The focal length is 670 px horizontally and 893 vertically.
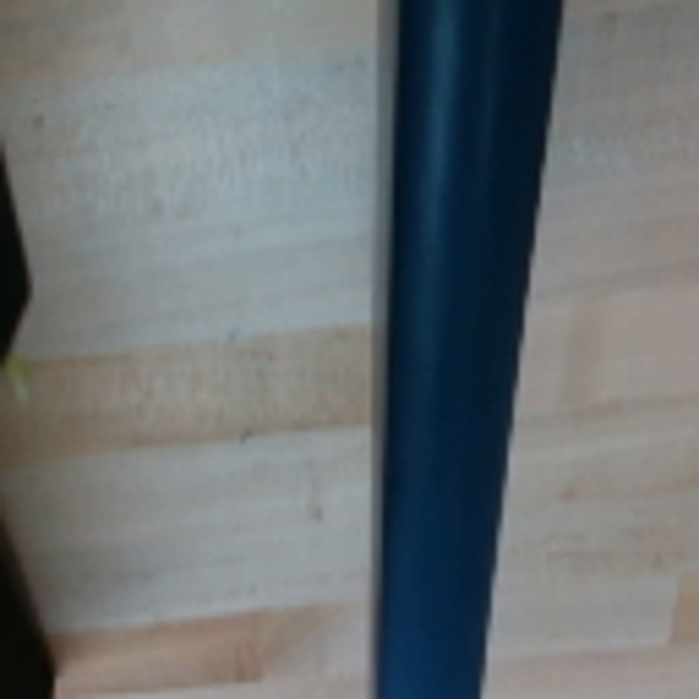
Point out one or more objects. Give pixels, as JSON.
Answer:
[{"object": "book", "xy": [466, 357]}]

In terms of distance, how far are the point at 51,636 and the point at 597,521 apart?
0.24m

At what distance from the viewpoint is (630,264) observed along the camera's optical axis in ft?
0.76

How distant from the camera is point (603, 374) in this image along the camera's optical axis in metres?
0.25

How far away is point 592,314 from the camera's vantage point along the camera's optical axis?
240 millimetres

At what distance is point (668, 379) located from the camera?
251mm

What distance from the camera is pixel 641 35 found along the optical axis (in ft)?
0.66

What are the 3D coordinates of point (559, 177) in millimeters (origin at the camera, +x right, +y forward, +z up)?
(68, 220, 41)

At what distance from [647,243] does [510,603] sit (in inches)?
5.25

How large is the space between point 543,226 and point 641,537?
119 mm

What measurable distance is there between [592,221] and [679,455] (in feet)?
0.29

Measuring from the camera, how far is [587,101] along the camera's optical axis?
21.0 centimetres

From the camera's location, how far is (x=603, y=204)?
0.734 ft

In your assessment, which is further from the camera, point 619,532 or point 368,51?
point 619,532

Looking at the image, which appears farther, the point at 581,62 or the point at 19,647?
the point at 19,647

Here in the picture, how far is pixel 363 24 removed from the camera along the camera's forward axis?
19.9cm

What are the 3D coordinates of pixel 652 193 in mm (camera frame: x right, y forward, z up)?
(99, 222, 38)
